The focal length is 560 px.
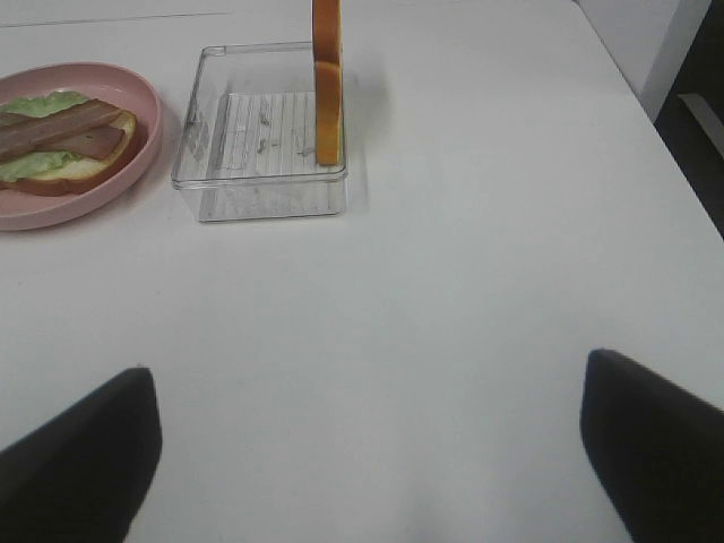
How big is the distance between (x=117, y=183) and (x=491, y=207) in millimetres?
302

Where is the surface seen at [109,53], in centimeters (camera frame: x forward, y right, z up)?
(63.2, -27.9, 21.9)

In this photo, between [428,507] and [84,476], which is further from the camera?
[428,507]

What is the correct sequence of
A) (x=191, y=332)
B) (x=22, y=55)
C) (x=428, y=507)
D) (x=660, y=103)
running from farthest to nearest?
1. (x=22, y=55)
2. (x=660, y=103)
3. (x=191, y=332)
4. (x=428, y=507)

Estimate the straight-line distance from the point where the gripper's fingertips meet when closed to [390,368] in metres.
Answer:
0.25

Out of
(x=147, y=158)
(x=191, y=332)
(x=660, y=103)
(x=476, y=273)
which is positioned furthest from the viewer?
(x=660, y=103)

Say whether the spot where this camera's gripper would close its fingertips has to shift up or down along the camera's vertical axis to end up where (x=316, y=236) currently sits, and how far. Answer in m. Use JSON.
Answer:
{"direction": "up", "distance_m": 0.043}

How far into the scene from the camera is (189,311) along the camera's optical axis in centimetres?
40.0

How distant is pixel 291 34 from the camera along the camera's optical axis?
647 millimetres

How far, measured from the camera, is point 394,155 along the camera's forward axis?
502mm

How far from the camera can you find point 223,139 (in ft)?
1.71

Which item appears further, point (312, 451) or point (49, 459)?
point (312, 451)

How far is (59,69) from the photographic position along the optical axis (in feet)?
1.84

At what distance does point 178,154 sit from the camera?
1.442 ft

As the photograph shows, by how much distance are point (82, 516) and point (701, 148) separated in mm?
1902

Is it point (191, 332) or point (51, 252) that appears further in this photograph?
point (51, 252)

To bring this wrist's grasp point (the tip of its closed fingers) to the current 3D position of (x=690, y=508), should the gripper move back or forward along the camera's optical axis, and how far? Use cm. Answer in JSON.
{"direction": "back", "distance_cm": 3.4}

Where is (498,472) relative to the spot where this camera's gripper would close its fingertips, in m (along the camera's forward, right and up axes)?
(0.202, 0.077, -0.093)

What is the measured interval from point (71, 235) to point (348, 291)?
22.7 cm

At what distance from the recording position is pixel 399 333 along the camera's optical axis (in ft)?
1.26

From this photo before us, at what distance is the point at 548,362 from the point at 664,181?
0.21 m

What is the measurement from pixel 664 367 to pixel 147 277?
1.178ft

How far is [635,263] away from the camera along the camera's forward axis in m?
0.42

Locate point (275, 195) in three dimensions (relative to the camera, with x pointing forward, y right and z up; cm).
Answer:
(43.5, -6.7, 4.4)

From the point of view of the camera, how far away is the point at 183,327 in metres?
0.39

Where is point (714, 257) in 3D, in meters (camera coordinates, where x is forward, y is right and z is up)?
(0.418, 0.258, -0.004)

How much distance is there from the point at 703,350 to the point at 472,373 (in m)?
0.15
